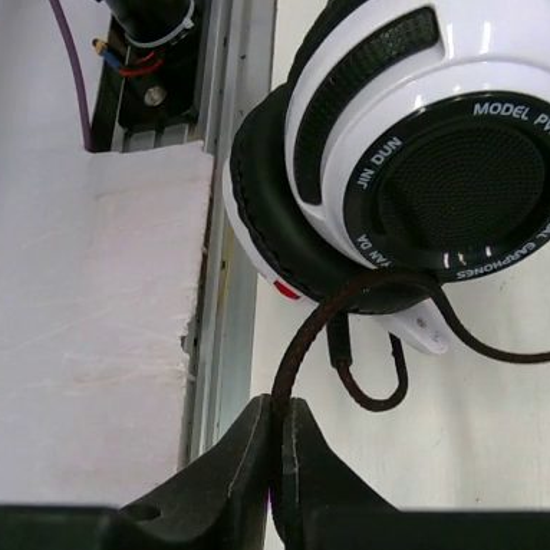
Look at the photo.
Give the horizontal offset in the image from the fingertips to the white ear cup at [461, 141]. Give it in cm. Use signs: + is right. +4.6
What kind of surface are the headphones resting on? A pale, flat surface
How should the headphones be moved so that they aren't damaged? Gently, without yanking the cable
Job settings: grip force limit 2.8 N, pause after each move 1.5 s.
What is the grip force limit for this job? The grip force limit is 2.8 N.
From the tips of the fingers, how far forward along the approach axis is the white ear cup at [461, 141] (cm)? 4.9
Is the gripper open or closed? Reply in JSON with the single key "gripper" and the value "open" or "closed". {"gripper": "closed"}
